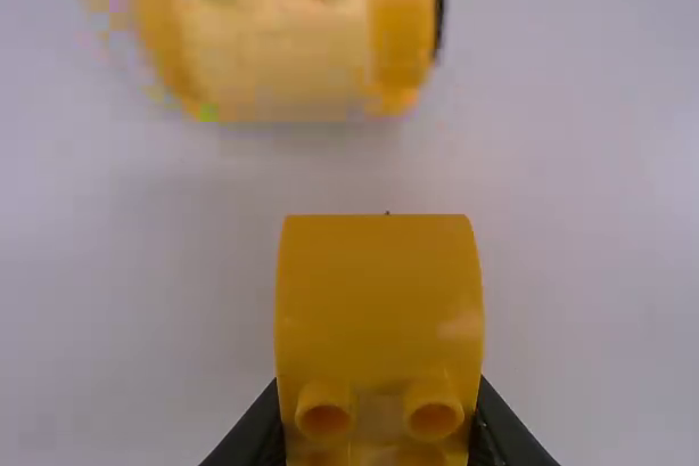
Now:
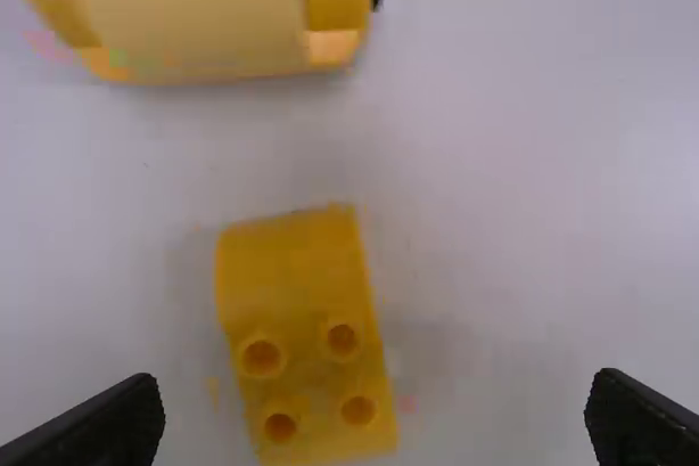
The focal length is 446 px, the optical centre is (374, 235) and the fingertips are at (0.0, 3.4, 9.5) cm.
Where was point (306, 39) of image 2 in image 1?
[373, 89]
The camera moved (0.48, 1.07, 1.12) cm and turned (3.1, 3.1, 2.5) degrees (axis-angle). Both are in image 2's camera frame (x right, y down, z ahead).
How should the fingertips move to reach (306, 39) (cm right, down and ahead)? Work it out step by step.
In image 1: (373, 89)
Lens distortion: small
Without the rotation = (373, 89) rotated by (-3.1, -3.1, -2.5) degrees = (343, 116)
Parallax in y = 116 - 39 = 77 px
Pixels from centre = 116 - 235 = -119 px
Depth = (focal length * move down - pixels from centre * move ahead) / parallax = (446 * 1.07 - (-119) * 1.12) / 77 = (477.22 - (-133.28)) / 77 = 610.5 / 77 = 7.9 cm
Right of the camera = (x - centre x) * depth / focal length = (306 - 374) * 7.9 / 446 = -1.2 cm
Down from the camera = (y - centre y) * depth / focal length = (39 - 235) * 7.9 / 446 = -3.5 cm
From the fingertips = (right, down, depth) - fingertips = (-1.2, -3.5, 7.9) - (0.0, 3.4, 9.5) = (-1.2, -6.9, -1.6) cm
Between the fingers? no
